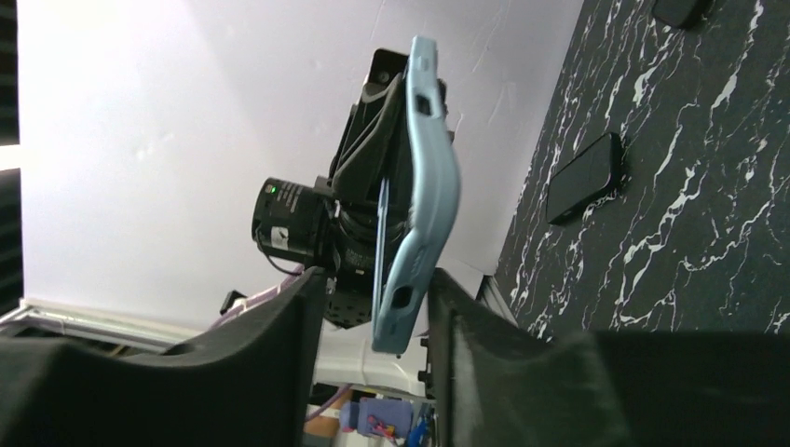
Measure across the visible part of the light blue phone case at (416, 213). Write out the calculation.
Physical size: about 9.3 cm
Edges: (392, 353), (439, 87)
Size in pixels = sqrt((439 - 392)^2 + (353 - 87)^2) = 270 px
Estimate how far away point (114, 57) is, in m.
0.708
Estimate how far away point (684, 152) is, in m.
0.361
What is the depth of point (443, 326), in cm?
11.6
